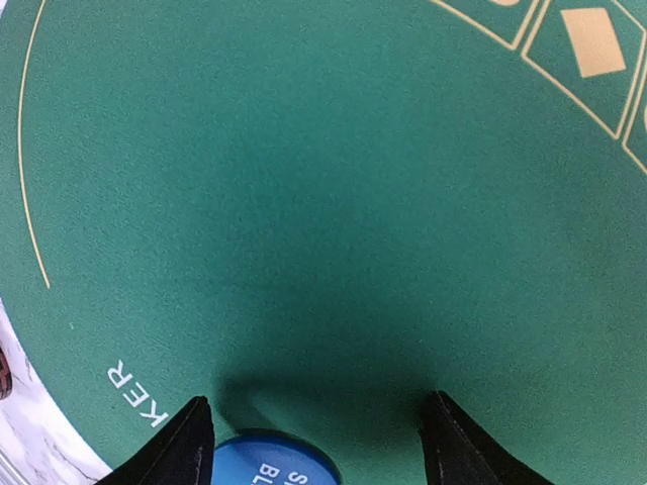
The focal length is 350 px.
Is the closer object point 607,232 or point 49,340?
point 607,232

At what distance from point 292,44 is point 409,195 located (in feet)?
0.173

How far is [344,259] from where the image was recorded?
0.091 metres

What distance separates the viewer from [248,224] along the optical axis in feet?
0.304

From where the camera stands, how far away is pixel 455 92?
0.275 ft

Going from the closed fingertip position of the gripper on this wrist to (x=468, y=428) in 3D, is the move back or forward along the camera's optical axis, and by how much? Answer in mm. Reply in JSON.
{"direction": "back", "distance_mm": 24}

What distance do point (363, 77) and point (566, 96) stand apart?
63 millimetres

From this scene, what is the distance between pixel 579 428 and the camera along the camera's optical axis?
90 mm

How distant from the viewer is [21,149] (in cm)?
9.8

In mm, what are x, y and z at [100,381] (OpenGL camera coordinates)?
(-79, -52, -104)

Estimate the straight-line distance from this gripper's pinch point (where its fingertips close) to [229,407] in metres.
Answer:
0.029

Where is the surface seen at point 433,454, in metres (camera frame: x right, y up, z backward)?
(0.034, -0.061, -0.083)

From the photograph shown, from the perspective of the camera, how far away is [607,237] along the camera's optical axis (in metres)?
0.083

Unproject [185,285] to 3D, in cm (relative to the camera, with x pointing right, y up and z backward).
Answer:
(-3.8, -1.3, -9.6)

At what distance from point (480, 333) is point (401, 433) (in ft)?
0.130

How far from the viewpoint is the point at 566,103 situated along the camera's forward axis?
80 millimetres

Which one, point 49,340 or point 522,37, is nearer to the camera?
point 522,37

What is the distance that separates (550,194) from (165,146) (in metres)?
0.112

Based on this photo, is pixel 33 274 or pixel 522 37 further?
pixel 33 274

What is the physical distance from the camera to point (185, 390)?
0.100 meters

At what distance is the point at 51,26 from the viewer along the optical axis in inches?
3.64

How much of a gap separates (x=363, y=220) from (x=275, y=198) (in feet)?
0.078

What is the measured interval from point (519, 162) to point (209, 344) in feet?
0.339

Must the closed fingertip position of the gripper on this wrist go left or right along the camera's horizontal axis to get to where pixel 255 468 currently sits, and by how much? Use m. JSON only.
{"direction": "left", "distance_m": 0.021}

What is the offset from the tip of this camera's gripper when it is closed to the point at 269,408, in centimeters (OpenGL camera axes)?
(-1.5, 0.0, -0.4)
